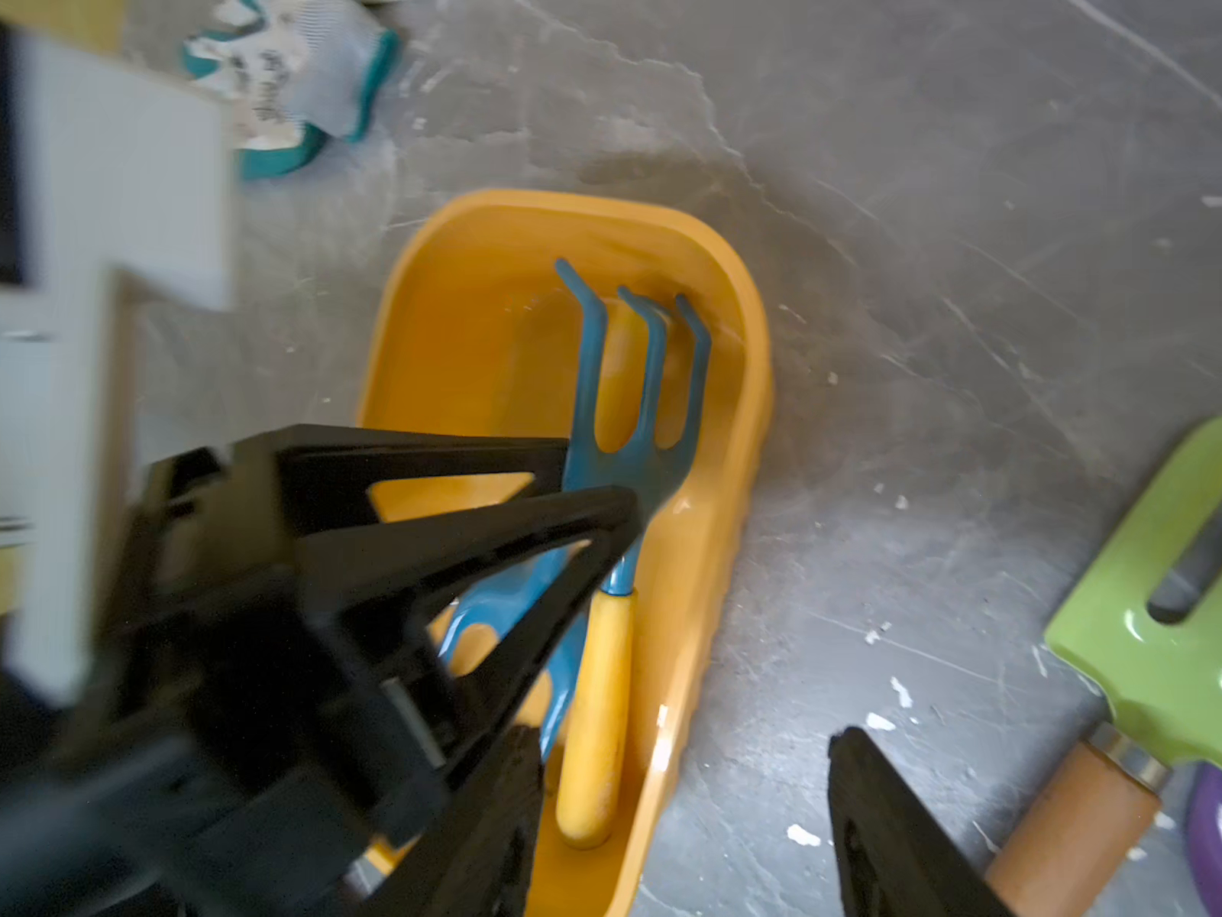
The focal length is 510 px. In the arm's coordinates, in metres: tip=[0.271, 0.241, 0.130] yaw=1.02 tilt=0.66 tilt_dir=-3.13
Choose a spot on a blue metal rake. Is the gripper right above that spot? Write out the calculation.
Blue metal rake: pixel (646, 413)
Spot straight below the gripper: (795, 620)
Gap right in the picture ≈ -0.046 m
Gap up in the picture ≈ 0.075 m
Picture right, in the arm's axes = (cos(yaw), sin(yaw)) = (cos(1.02), sin(1.02)) = (0.523, 0.852)
Picture up, in the arm's axes = (-sin(yaw), cos(yaw)) = (-0.852, 0.523)
Move = gap right * picture right + gap up * picture up = -0.046 * (0.523, 0.852) + 0.075 * (-0.852, 0.523) = (-0.088, 0.000) m
Goal = tip + move = (0.271, 0.241) + (-0.088, 0.000) = (0.183, 0.241) m
Distance to move = sqrt((-0.088)^2 + 0.000^2) = 0.088 m
Lined up (within 0.02 m)? 0.088 >= 0.02, so no
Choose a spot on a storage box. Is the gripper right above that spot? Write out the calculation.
Storage box: pixel (753, 358)
Spot straight below the gripper: (795, 620)
Gap right in the picture ≈ 0.000 m
Gap up in the picture ≈ 0.084 m
Picture right, in the arm's axes = (cos(yaw), sin(yaw)) = (cos(1.02), sin(1.02)) = (0.523, 0.852)
Picture up, in the arm's axes = (-sin(yaw), cos(yaw)) = (-0.852, 0.523)
Move = gap right * picture right + gap up * picture up = 0.000 * (0.523, 0.852) + 0.084 * (-0.852, 0.523) = (-0.072, 0.044) m
Goal = tip + move = (0.271, 0.241) + (-0.072, 0.044) = (0.199, 0.285) m
Distance to move = sqrt((-0.072)^2 + 0.044^2) = 0.084 m
Lined up (within 0.02 m)? 0.084 >= 0.02, so no
